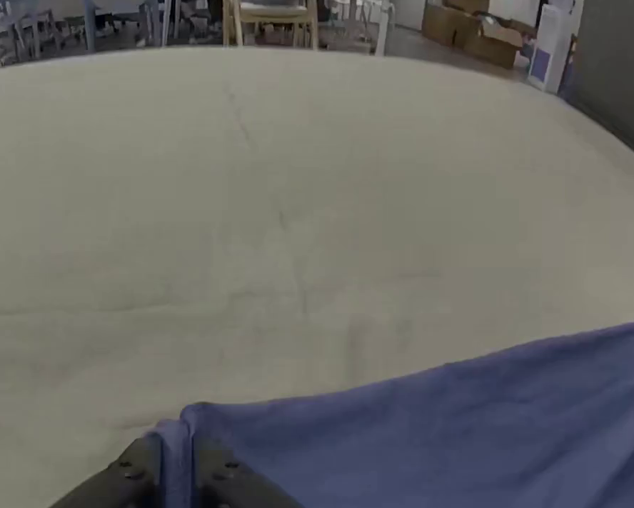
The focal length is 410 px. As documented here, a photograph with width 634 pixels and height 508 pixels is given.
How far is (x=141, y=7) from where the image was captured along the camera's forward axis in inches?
85.66

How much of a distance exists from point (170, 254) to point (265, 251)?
0.079m

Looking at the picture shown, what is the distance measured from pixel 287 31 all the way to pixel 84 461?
3260 millimetres

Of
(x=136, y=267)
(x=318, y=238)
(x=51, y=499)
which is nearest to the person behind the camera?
(x=51, y=499)

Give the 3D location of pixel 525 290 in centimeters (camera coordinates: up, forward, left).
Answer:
(-3.1, 36.4, -20.2)

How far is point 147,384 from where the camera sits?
0.729 ft

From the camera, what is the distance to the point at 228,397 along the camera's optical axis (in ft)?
0.748

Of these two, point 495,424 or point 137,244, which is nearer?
point 495,424

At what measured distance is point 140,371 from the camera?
22.8 centimetres

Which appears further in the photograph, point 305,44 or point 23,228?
point 305,44

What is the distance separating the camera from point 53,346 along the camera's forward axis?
22.4 centimetres

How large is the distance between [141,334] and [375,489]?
17.8cm

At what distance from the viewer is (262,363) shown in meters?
0.253

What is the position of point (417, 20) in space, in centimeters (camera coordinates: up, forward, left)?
(350.5, 566.5, -178.8)

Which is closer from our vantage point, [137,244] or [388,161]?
[137,244]

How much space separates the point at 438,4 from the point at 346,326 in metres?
6.536

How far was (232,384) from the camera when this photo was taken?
0.776ft

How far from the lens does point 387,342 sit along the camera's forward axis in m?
0.288

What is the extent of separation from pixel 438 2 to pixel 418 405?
6.615 metres

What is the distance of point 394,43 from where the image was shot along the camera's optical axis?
4.440 metres

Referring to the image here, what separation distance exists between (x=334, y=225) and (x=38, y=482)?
0.313 metres

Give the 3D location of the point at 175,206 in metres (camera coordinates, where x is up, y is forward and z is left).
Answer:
(0.046, 0.365, 0.131)

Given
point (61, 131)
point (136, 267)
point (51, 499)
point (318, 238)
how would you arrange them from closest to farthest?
point (51, 499)
point (136, 267)
point (318, 238)
point (61, 131)
